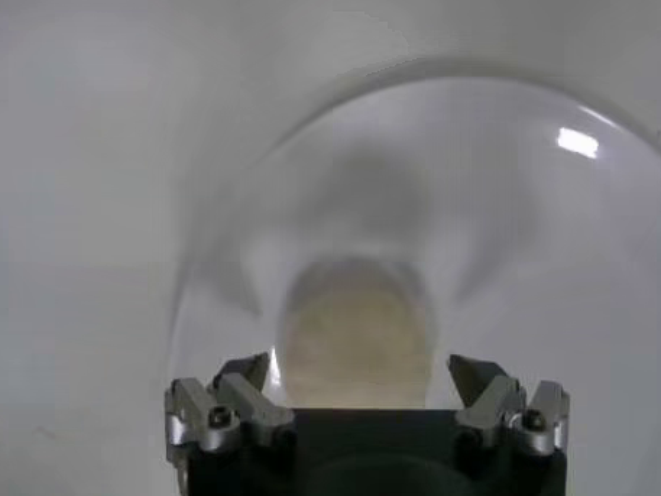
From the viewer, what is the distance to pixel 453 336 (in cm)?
25.3

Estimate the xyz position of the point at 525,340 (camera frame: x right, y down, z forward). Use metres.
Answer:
(0.107, 0.051, 0.255)

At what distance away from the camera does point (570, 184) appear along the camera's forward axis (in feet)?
0.842

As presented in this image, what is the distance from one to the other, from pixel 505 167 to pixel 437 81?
0.191ft

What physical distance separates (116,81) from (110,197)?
6.1 centimetres

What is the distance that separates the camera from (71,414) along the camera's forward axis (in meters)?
0.246

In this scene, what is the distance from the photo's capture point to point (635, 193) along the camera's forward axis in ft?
0.854

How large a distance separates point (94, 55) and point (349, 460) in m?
0.238

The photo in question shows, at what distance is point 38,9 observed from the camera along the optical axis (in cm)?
25.1

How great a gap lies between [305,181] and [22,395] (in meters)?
0.185

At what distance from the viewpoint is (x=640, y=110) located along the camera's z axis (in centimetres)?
26.3

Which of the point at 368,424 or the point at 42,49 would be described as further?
the point at 42,49

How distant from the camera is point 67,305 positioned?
0.248 meters

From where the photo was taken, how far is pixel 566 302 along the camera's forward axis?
25.7 cm

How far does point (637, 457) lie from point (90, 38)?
376 mm

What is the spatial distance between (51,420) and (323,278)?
0.523 ft

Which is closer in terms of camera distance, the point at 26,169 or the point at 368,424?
the point at 368,424

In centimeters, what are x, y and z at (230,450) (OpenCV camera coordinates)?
(-3.0, 6.1, 14.2)

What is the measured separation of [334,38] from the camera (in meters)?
0.258

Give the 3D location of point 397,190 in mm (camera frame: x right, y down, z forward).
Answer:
(35, -31, 251)
